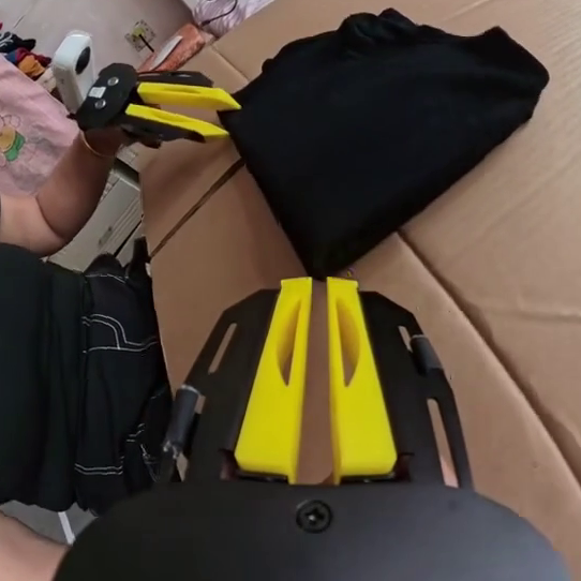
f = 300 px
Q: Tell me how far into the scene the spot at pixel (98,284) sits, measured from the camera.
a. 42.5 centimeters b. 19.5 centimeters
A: a.
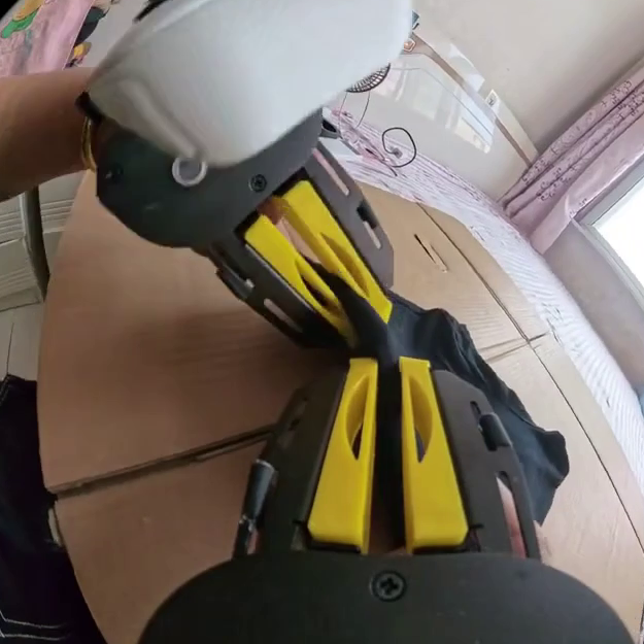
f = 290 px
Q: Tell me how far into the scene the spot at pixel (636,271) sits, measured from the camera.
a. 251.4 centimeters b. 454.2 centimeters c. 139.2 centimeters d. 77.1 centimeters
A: c.
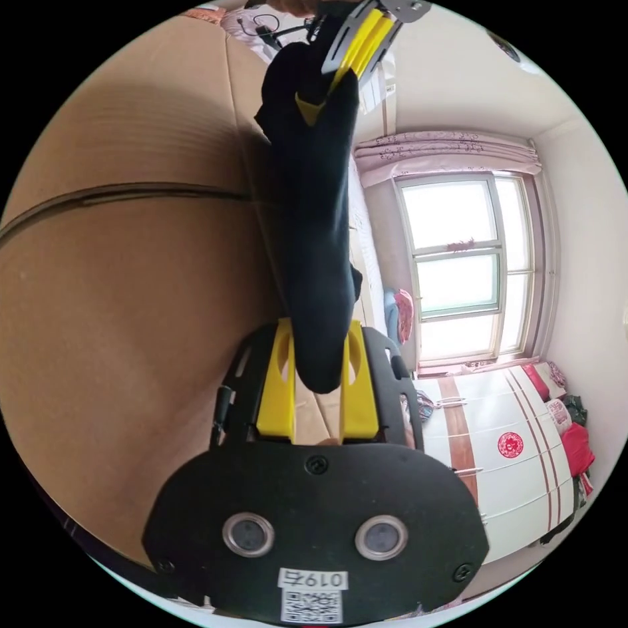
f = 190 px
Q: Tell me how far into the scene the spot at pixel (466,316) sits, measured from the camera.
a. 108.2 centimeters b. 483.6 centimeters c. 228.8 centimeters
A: c.
